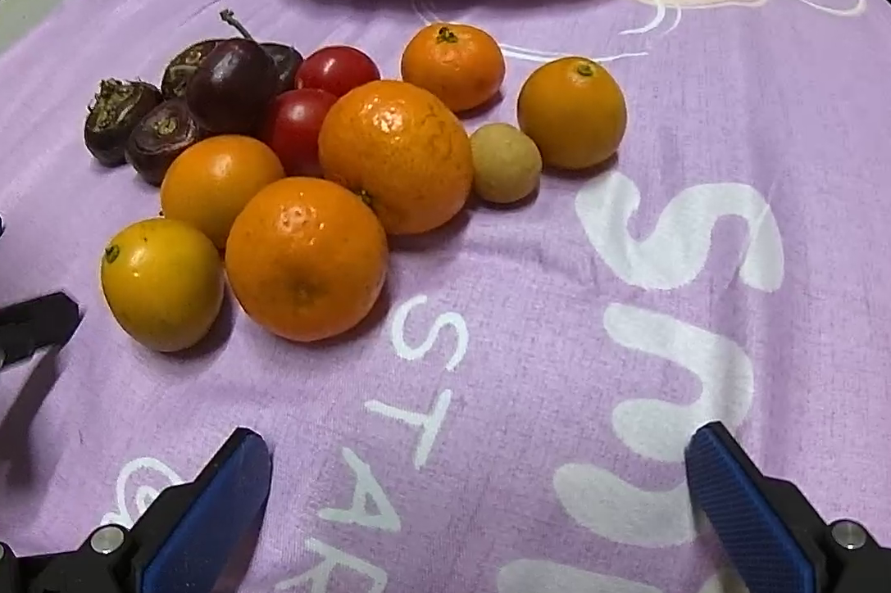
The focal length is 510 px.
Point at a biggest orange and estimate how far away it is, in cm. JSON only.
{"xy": [397, 158], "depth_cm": 12.0}
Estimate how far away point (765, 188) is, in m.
0.156
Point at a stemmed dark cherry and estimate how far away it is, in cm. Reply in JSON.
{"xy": [233, 84], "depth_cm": 12.6}
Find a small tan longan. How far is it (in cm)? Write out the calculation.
Position in the image: (506, 162)
Edges: (504, 123), (510, 205)
Size in pixels = √((510 − 504)² + (205 − 123)²) = 82 px
Actual size ≈ 2.5 cm
Depth = focal length × actual size ÷ size in pixels = 510 × 2.5 ÷ 82 = 15.5 cm
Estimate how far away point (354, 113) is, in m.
0.122
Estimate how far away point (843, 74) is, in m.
0.208
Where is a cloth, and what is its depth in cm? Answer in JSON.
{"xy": [856, 162], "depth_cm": 16.6}
